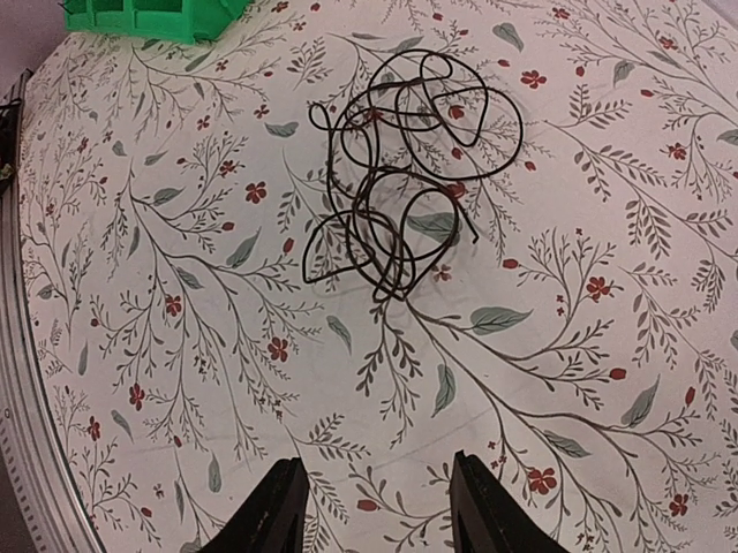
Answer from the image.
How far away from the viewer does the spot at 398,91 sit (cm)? 22.6
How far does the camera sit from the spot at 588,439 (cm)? 17.1
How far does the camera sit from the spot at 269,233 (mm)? 241
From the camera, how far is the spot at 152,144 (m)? 0.292
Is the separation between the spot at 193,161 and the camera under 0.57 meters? Yes.
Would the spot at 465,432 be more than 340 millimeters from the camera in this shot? No.
